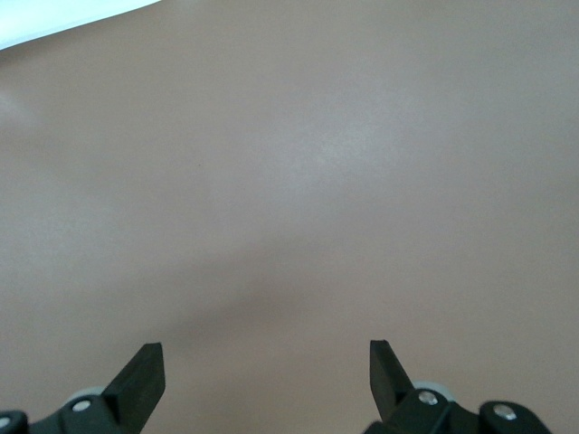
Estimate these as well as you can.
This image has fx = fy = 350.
distance from camera to the spot at <501, 393> = 0.650 metres.
the spot at <121, 356> observed depth = 0.644 metres.
the spot at <449, 343> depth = 0.644 metres.
the spot at <18, 232> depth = 0.630 metres.
camera-to-spot at <80, 321> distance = 0.640 metres.
